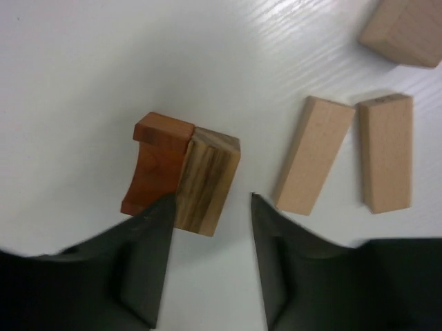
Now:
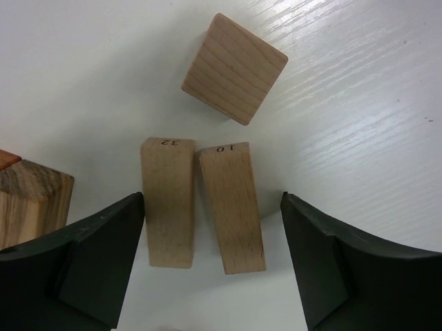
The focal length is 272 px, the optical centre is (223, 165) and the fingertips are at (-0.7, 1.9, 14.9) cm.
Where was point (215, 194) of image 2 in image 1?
[377, 139]
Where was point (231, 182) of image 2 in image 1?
[393, 127]
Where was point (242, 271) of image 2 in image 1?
[389, 209]
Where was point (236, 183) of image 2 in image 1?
[397, 127]
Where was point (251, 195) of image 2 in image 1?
[409, 137]
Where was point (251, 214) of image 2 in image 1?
[406, 155]
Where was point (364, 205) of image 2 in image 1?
out of view
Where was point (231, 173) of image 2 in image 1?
[394, 119]
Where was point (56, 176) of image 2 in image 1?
[230, 138]
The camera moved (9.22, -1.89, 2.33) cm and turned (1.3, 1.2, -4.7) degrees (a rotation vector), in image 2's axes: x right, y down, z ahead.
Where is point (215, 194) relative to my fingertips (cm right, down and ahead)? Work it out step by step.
Same point in image 1: (377, 139)
Lens distortion: small
With the camera's turn undone = (377, 139) rotated by (-1.3, -1.2, 4.7) degrees = (371, 158)
Shift in x = 371 - 215 = 156 px
Pixels from centre = 371 - 223 = 148 px
Depth = (focal length × move right - pixels from centre × move ahead) / shift = (272 × 9.22 - 148 × 2.33) / 156 = (2507.84 - 344.84) / 156 = 2163 / 156 = 13.9 cm
Right of the camera = (x - centre x) × depth / focal length = (215 - 223) × 13.9 / 272 = -0.4 cm
Down from the camera = (y - centre y) × depth / focal length = (194 - 165) × 13.9 / 272 = 1.5 cm
From the fingertips = (right, down, depth) - fingertips = (-0.4, 1.5, 13.9) - (-0.7, 1.9, 14.9) = (0.3, -0.4, -1.0) cm
Between the fingers? maybe
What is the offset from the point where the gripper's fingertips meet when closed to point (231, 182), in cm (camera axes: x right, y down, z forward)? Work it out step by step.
Same point in image 1: (393, 127)
Lens distortion: small
With the camera's turn undone = (393, 127) rotated by (-1.3, -1.2, 4.7) degrees = (387, 147)
Shift in x = 387 - 231 = 156 px
Pixels from centre = 387 - 223 = 164 px
Depth = (focal length × move right - pixels from centre × move ahead) / shift = (272 × 9.22 - 164 × 2.33) / 156 = (2507.84 - 382.12) / 156 = 2125.72 / 156 = 13.6 cm
Right of the camera = (x - centre x) × depth / focal length = (231 - 223) × 13.6 / 272 = 0.4 cm
Down from the camera = (y - centre y) × depth / focal length = (182 - 165) × 13.6 / 272 = 0.8 cm
From the fingertips = (right, down, depth) - fingertips = (0.4, 0.8, 13.6) - (-0.7, 1.9, 14.9) = (1.1, -1.1, -1.3) cm
Between the fingers? maybe
